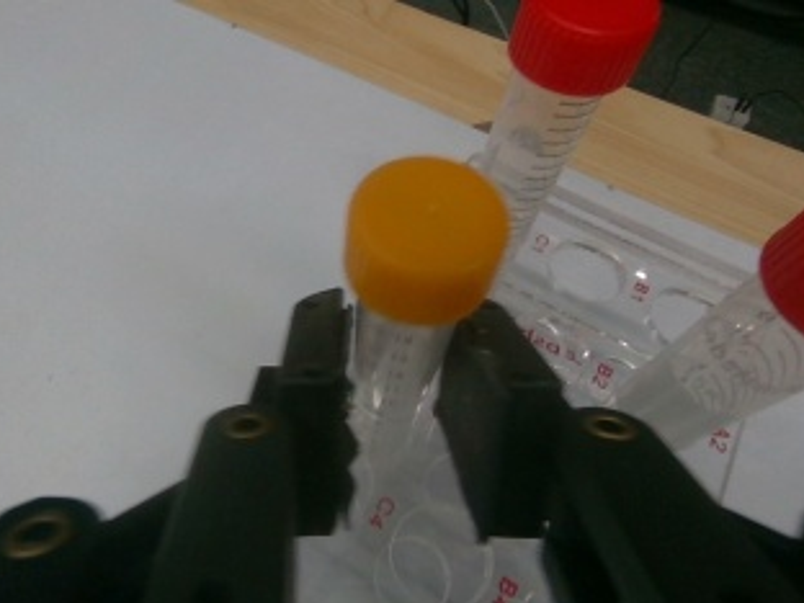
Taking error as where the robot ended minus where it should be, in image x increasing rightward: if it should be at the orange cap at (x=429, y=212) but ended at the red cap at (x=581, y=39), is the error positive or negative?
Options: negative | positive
positive

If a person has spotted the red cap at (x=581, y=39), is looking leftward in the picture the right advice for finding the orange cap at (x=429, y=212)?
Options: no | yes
yes

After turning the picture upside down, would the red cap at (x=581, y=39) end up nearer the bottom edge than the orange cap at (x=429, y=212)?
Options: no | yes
yes

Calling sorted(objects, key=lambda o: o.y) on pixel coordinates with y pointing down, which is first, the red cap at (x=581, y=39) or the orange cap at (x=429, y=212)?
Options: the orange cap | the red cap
the red cap

